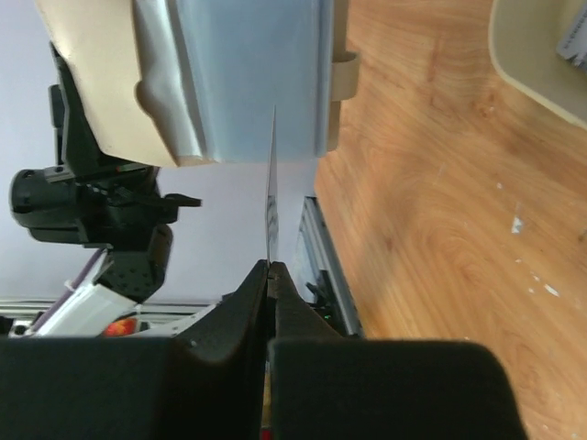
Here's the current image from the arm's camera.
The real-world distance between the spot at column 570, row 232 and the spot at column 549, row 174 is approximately 3.2 cm.
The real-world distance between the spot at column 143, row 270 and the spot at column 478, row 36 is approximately 34.9 cm.
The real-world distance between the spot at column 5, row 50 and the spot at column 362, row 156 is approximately 56.5 cm.
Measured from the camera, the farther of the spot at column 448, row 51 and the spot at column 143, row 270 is the spot at column 143, row 270.
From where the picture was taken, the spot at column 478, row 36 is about 27.0 cm away.
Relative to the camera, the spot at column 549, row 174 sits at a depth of 20.3 cm.
